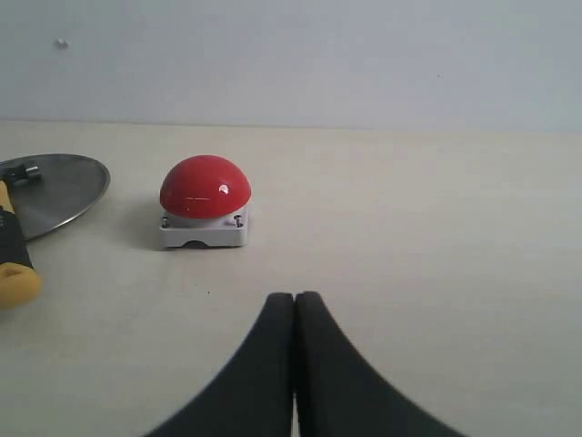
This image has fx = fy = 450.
1. Need to know the nearer one: the red button at <205, 188> or the plate at <65, 188>.
the red button
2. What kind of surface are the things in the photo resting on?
They are resting on a plain, light beige surface that looks like a tabletop.
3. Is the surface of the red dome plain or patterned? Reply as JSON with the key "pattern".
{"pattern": "plain"}
4. What is the depth value of the surface at <228, 313>? Roughly is fine.
about 369 mm
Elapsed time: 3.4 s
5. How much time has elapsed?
The elapsed time is 3.4 seconds.
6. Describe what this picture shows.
A red dome-shaped button on a pale base sits on a light tabletop, with part of a round grey dish and a black and yellow-orange object at the left edge, and dark gripper fingers at the bottom.
